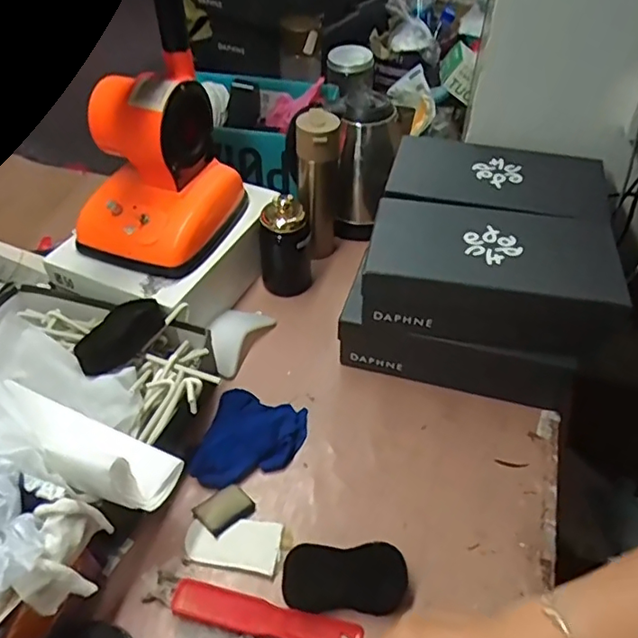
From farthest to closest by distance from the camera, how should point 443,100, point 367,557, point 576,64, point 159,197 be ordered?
1. point 443,100
2. point 576,64
3. point 159,197
4. point 367,557

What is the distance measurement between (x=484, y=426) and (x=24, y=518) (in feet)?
1.724

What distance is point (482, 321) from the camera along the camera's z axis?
68.2cm

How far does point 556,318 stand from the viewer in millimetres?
665

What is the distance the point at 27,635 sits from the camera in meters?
0.486

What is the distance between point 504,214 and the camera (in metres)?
0.728

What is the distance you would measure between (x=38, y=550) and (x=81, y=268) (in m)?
0.415

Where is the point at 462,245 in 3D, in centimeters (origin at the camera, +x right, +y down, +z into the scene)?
(17.4, -8.9, 68.9)

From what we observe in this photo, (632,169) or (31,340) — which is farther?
(632,169)

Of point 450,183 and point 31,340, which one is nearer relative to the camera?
point 31,340

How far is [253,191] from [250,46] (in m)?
0.515

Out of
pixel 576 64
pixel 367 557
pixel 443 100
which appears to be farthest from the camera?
pixel 443 100

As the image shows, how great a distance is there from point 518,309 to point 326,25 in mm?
775

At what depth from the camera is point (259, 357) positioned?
2.620ft

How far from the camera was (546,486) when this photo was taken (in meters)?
0.673

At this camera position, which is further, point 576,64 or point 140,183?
point 576,64

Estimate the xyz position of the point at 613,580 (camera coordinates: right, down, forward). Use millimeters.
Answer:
(177, 157, 342)

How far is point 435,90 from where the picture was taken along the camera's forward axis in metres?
1.099

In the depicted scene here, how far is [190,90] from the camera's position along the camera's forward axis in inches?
28.69

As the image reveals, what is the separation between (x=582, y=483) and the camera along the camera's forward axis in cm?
121.4

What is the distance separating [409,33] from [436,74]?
0.440 feet

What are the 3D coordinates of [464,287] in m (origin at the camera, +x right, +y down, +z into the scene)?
(0.164, -0.036, 0.641)

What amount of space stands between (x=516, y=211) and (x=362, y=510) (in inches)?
16.72
